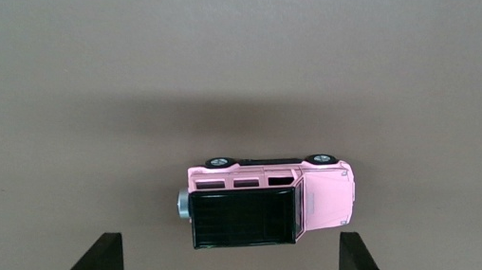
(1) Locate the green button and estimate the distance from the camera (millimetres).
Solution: not visible
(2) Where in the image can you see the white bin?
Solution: no white bin in view
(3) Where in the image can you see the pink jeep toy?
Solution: (268, 198)
